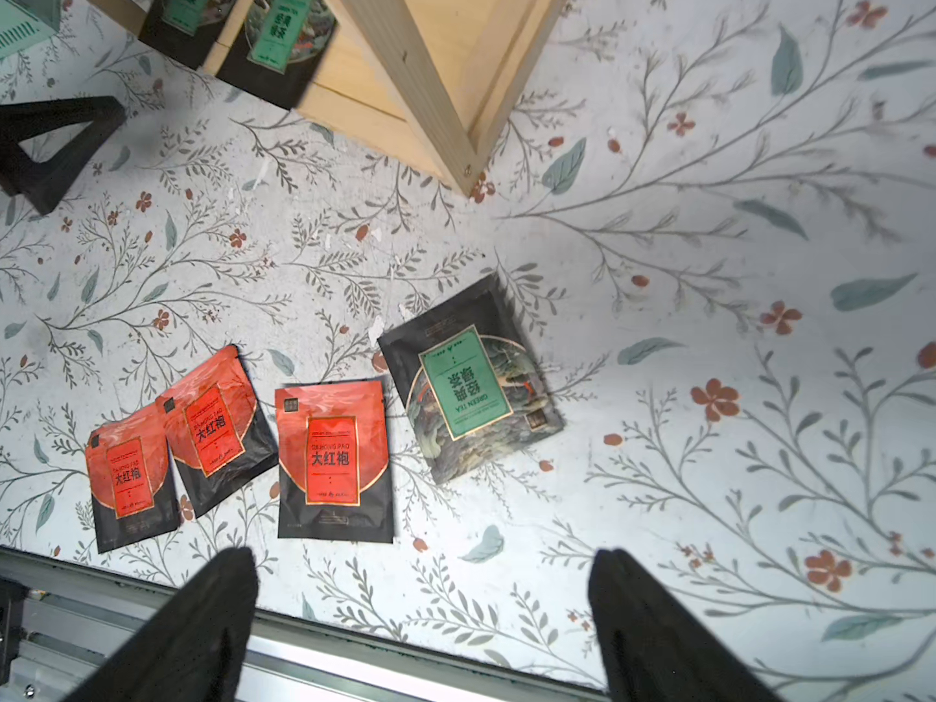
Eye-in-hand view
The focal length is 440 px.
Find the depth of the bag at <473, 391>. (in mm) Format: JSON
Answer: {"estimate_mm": 249}
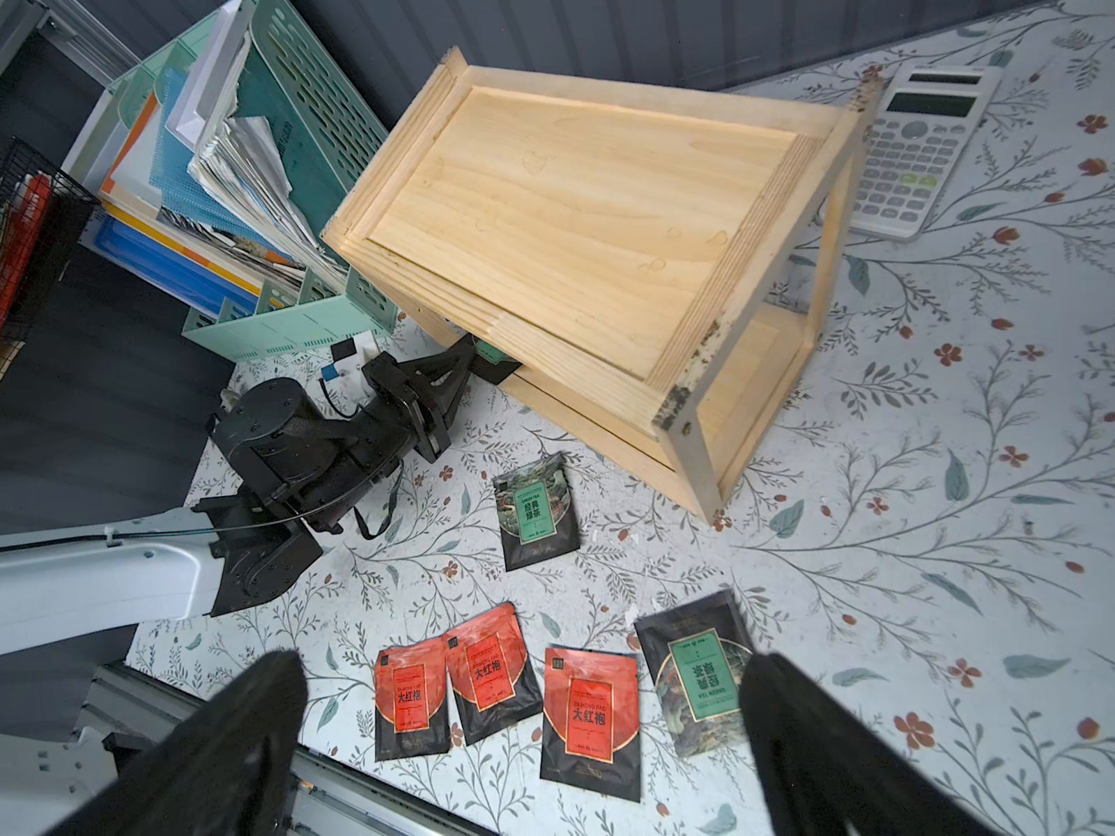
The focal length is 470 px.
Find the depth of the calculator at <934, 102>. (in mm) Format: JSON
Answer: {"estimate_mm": 419}
